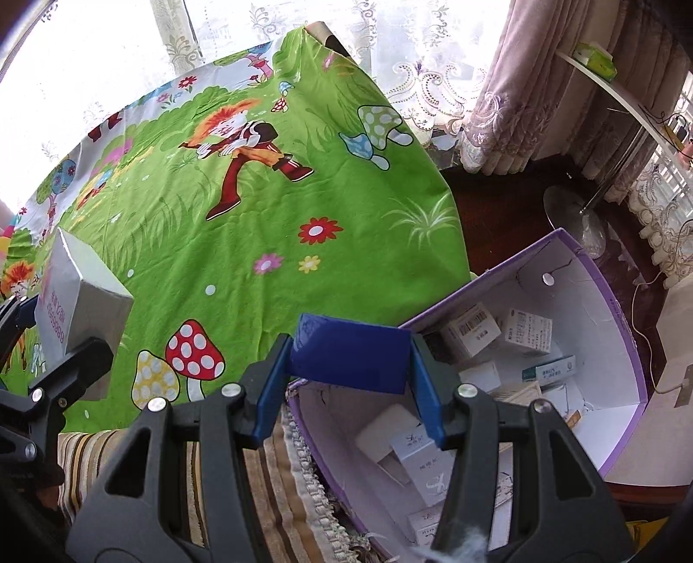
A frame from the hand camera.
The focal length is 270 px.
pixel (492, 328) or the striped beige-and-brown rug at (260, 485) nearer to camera It looks like the striped beige-and-brown rug at (260, 485) is nearer.
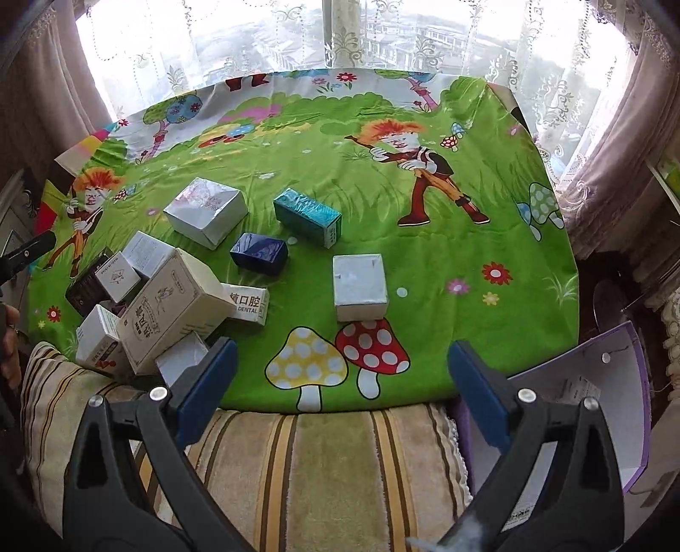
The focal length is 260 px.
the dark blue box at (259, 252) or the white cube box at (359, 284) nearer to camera It looks like the white cube box is nearer.
